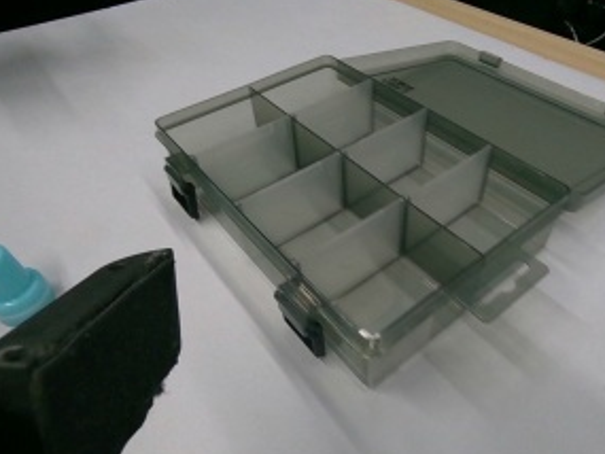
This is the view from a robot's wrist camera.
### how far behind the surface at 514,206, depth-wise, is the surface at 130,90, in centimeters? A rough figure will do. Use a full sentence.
Measured from the camera, the surface at 130,90 sits behind the surface at 514,206 by 17 cm.

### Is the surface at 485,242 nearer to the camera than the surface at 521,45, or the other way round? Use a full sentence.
When the surface at 521,45 and the surface at 485,242 are compared by distance to the camera, the closer is the surface at 485,242.

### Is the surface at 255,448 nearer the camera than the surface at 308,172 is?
yes

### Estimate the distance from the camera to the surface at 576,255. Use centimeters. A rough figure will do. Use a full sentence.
The z-distance from the camera to the surface at 576,255 is 23 cm.

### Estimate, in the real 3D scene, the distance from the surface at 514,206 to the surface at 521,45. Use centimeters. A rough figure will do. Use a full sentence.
The Euclidean distance from the surface at 514,206 to the surface at 521,45 measures 26 cm.

